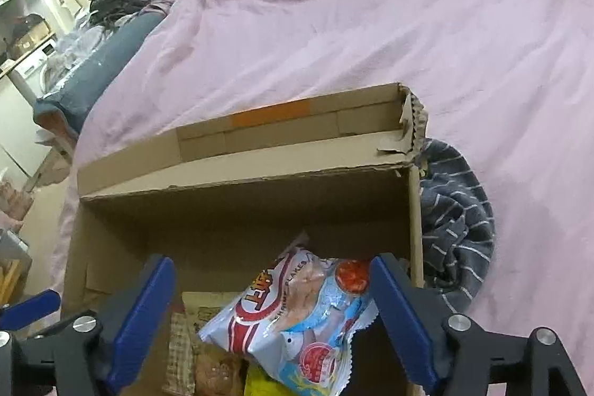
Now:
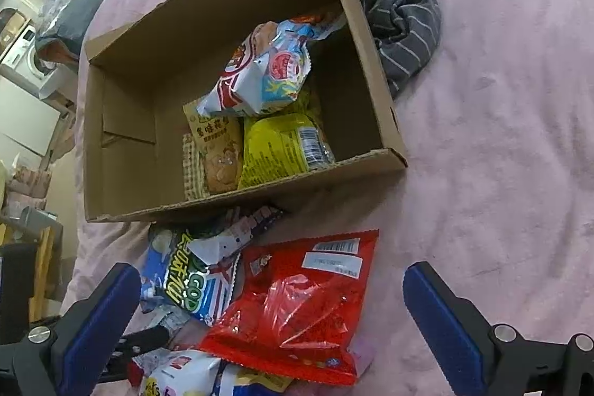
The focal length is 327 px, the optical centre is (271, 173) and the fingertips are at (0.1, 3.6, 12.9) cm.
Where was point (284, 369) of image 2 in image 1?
out of view
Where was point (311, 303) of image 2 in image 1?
out of view
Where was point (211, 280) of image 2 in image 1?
out of view
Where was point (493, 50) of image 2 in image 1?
[539, 316]
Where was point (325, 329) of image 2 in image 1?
out of view
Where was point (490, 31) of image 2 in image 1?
[543, 287]
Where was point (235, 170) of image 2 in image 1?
[229, 387]
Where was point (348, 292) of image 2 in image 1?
out of view
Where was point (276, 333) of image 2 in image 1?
out of view
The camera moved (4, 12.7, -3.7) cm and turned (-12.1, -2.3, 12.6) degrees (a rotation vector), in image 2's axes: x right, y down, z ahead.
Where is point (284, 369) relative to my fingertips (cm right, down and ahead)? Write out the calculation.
In image 1: out of view, so can't triangulate
Depth by eye ≈ 17.2 cm
Right of the camera ≈ 0.8 cm
Down from the camera ≈ 11.9 cm
From the fingertips = (right, down, depth) - fingertips = (0.8, 11.9, 17.2) - (0.1, 3.6, 12.9) = (0.7, 8.3, 4.3) cm
Would closing now pinch that exact spot? no
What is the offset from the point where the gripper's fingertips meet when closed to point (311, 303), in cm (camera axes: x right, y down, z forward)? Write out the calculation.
In image 1: out of view, so can't triangulate
Depth by eye ≈ 18.1 cm
Right of the camera ≈ 2.4 cm
Down from the camera ≈ 7.7 cm
From the fingertips = (right, down, depth) - fingertips = (2.4, 7.7, 18.1) - (0.1, 3.6, 12.9) = (2.3, 4.1, 5.2) cm
Would closing now pinch that exact spot? no
